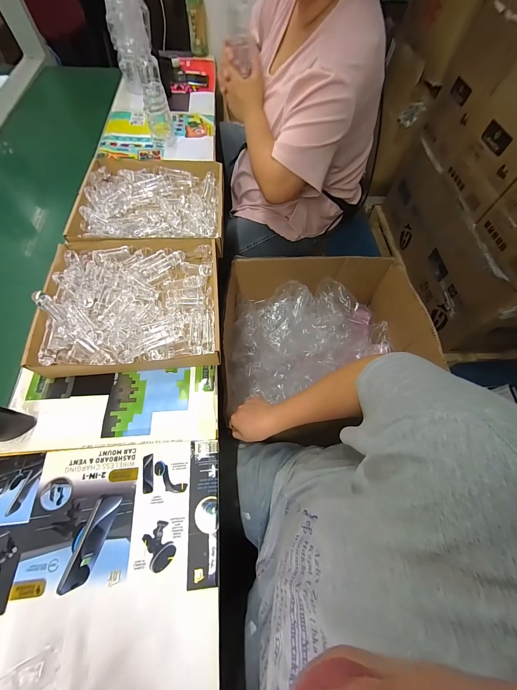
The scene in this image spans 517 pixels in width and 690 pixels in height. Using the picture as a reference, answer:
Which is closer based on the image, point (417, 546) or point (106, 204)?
point (417, 546)

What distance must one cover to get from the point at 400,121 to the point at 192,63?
3.705ft

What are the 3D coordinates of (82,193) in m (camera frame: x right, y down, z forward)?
(-0.387, -0.332, 0.584)

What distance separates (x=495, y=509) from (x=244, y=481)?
46.3cm

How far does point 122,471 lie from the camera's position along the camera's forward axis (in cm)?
39.7

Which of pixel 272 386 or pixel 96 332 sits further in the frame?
pixel 272 386

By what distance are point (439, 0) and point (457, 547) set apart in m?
2.052

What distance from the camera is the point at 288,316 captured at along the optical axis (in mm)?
824

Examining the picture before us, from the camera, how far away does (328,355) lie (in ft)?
2.641

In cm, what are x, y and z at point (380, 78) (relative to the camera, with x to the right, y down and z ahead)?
(27.0, -58.8, 58.7)

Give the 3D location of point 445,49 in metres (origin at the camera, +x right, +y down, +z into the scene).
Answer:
(0.835, -1.316, 1.186)

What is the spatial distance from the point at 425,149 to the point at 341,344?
4.042ft

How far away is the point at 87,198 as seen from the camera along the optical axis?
585mm

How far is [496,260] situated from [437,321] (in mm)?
340

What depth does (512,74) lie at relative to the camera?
91.4cm

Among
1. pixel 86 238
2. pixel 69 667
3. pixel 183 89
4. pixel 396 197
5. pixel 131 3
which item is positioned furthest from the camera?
pixel 396 197

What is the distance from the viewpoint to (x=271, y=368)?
81.0 cm

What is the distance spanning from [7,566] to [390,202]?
208.5cm

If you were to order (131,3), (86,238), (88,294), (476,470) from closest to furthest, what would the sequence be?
1. (476,470)
2. (88,294)
3. (86,238)
4. (131,3)

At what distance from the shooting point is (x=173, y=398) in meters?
0.452

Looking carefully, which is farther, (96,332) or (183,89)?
(183,89)

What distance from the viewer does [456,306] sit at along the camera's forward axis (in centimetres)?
115.2

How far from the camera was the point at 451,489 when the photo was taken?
0.147 m
